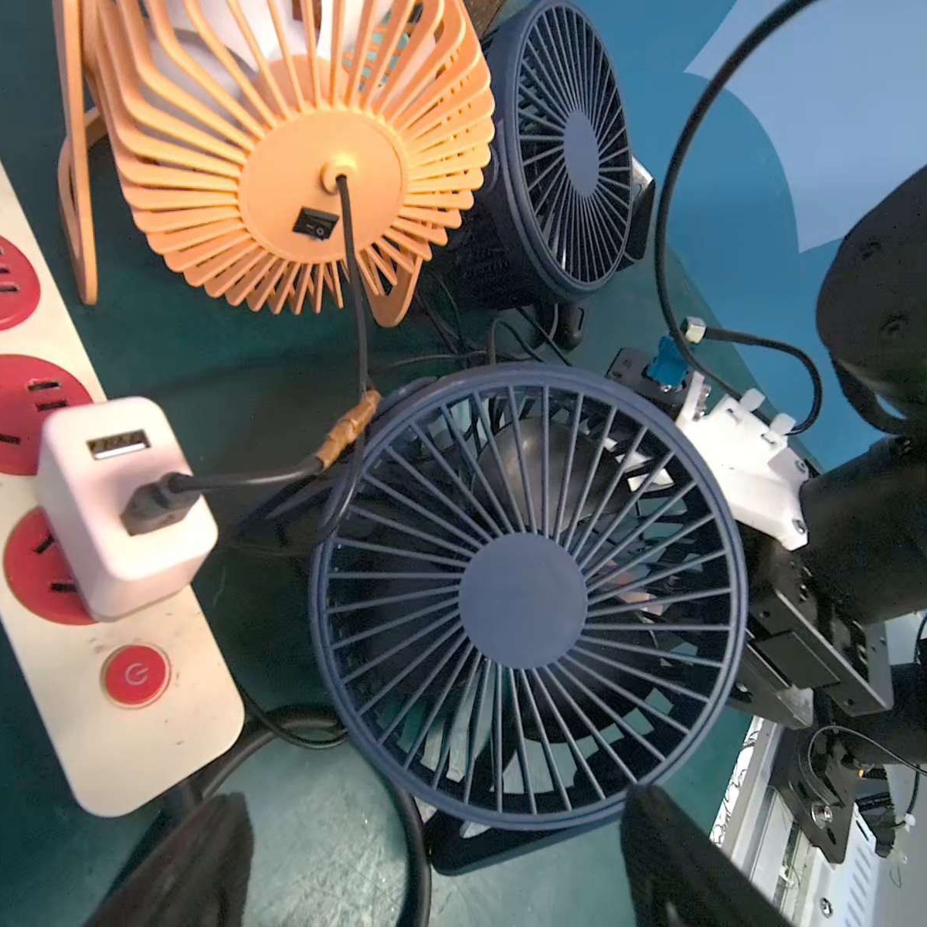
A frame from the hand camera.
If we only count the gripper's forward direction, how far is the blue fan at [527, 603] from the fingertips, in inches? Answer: Roughly 2 in.
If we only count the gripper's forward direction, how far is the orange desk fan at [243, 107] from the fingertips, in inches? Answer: Roughly 4 in.
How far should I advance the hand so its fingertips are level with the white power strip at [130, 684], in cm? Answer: Approximately 4 cm.
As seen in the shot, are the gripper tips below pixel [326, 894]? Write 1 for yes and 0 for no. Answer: 0.
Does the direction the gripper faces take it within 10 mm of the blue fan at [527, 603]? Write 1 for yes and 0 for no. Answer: 0
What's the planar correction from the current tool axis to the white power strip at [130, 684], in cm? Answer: Move the gripper 8 cm to the left and 2 cm down.
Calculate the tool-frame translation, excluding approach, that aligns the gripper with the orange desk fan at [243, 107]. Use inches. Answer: The sideways and vertical offset from the gripper's axis to the orange desk fan at [243, 107] is 2 in to the left and 4 in up.
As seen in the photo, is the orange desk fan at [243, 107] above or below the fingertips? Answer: The orange desk fan at [243, 107] appears above the fingertips in the photo.
